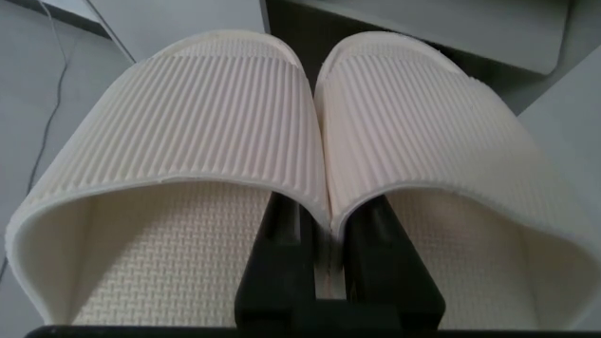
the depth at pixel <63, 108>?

1.25 m

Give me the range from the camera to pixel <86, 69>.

1.30 m

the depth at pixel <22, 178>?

1.15 m

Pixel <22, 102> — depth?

1.29 m

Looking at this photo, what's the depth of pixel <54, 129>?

1.22 m

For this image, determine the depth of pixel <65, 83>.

1.29 m

